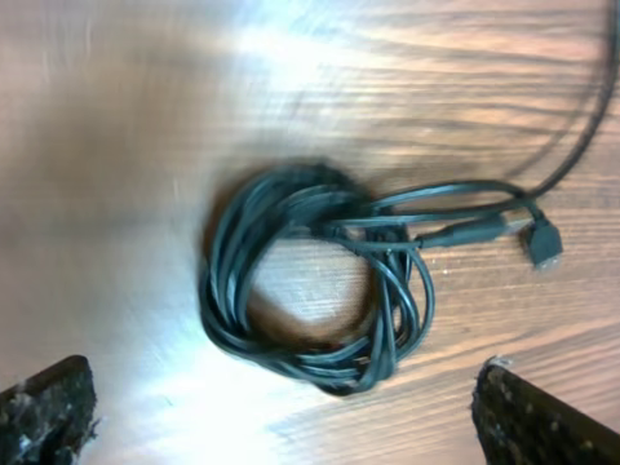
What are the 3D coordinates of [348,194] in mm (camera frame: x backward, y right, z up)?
(-195, 17, 18)

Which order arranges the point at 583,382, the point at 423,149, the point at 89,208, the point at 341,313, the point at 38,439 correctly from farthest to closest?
the point at 583,382 > the point at 341,313 > the point at 423,149 > the point at 89,208 > the point at 38,439

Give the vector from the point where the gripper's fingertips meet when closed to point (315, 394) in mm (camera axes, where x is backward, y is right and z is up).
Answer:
(-141, 9, -58)

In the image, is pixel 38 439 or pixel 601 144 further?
pixel 601 144

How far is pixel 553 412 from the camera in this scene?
7.1 cm

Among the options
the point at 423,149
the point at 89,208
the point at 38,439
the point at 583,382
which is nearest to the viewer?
the point at 38,439

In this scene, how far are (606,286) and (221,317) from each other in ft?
0.75

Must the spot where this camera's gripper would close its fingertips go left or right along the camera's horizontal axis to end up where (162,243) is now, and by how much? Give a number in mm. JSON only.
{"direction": "left", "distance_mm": 60}

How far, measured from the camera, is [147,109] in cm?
16.4

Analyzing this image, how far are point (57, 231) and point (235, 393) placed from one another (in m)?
0.12

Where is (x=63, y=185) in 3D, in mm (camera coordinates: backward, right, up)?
(-166, -101, 19)

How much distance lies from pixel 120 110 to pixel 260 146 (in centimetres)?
5.7

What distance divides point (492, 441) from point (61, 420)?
0.09m

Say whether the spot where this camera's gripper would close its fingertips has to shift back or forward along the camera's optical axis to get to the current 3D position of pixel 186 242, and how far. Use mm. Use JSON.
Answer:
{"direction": "forward", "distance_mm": 92}

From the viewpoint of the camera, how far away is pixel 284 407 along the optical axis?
23.5 centimetres

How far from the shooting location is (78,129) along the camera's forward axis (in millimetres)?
160

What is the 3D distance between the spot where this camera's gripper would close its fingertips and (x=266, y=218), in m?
0.10

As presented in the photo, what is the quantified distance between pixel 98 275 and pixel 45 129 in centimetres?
6.5

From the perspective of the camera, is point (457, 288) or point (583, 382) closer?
point (457, 288)

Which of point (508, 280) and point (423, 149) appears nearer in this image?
point (423, 149)

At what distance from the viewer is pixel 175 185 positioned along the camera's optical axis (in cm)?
17.7

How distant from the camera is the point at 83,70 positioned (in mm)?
154

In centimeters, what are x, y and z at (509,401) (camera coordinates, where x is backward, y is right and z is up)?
(-8.3, 3.8, -3.3)

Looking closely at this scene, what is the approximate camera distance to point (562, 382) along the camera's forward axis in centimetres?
28.3

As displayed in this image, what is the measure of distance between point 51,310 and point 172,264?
0.192ft

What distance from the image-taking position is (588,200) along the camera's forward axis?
233 millimetres

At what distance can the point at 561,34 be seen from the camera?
0.19m
